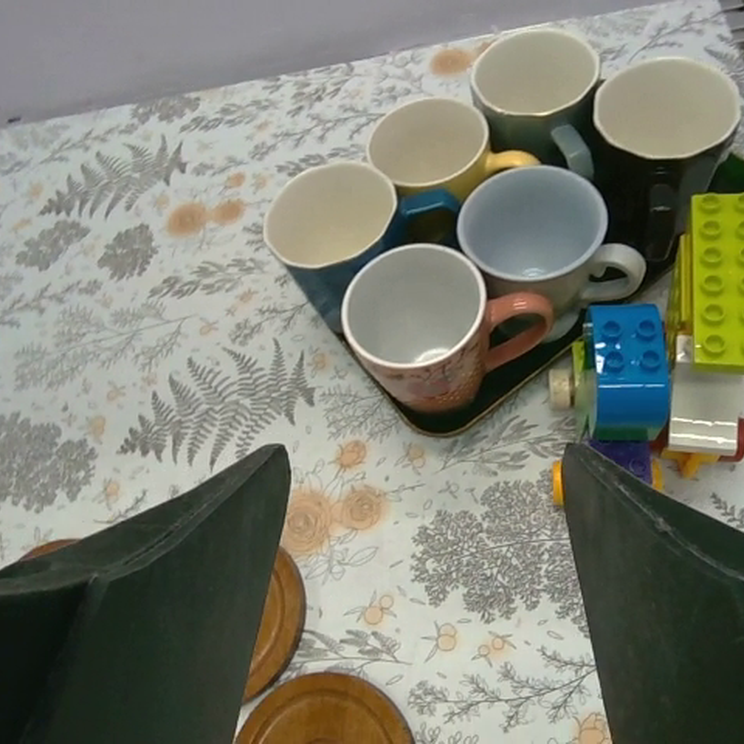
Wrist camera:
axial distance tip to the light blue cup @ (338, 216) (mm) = 236
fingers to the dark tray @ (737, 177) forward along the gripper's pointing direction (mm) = 314
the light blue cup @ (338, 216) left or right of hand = left
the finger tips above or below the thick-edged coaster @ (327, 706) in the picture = above
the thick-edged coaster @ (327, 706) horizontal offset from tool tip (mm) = left 57
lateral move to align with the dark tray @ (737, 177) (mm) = right 223
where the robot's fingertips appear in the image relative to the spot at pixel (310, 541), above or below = above
